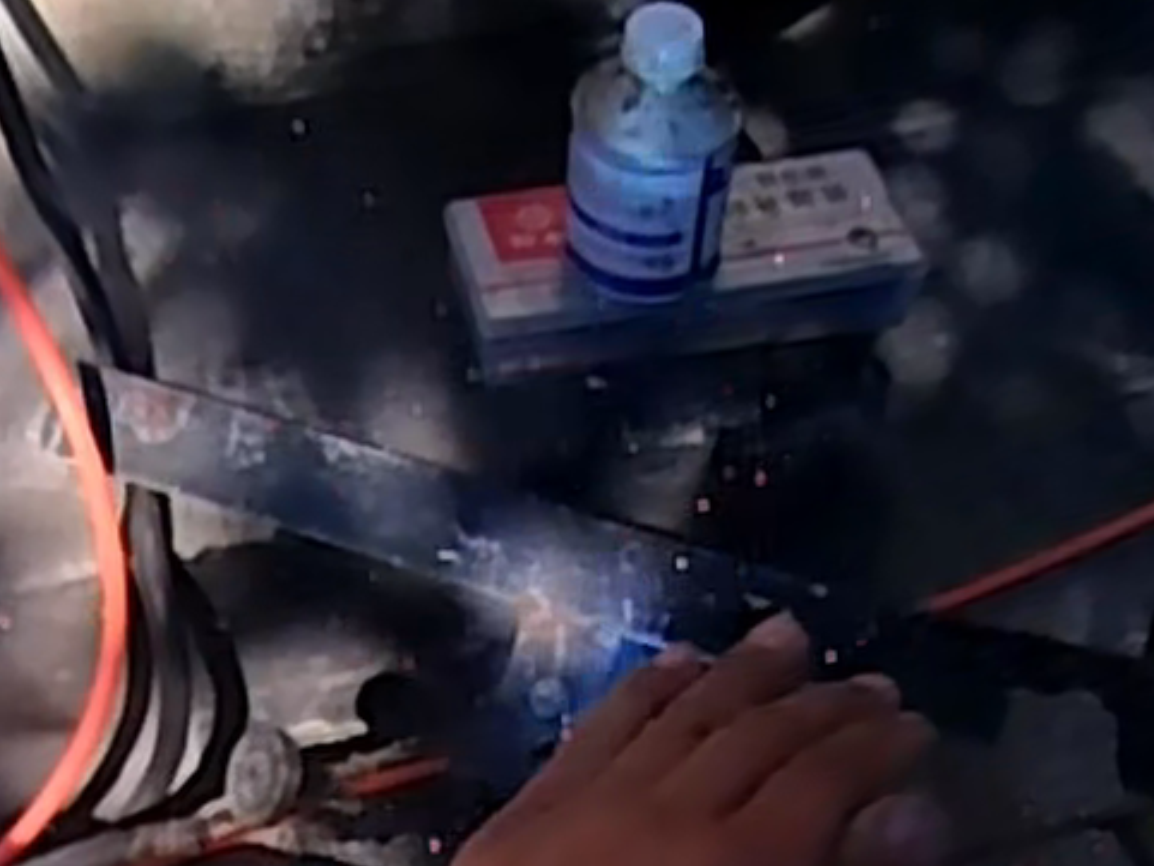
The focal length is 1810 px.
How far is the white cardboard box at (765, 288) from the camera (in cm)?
78.4
